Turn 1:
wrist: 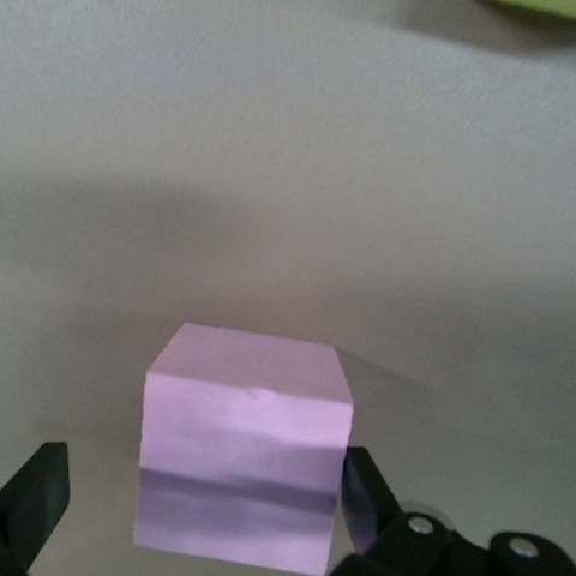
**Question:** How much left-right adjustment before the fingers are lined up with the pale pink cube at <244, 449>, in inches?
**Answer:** 0.5 right

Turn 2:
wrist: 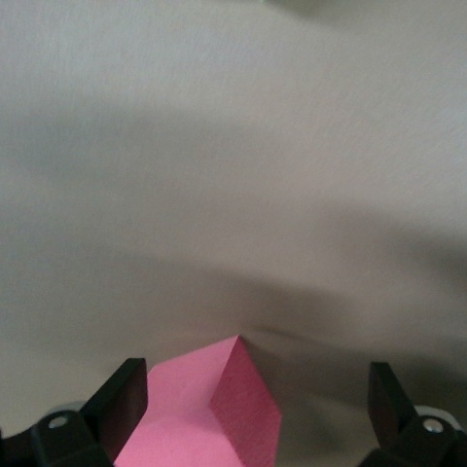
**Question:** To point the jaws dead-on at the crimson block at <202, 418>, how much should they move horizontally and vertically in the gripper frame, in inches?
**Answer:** 0.9 left and 0.6 down

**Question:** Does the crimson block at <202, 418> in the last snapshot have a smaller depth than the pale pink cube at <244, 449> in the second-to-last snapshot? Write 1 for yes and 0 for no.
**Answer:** 0

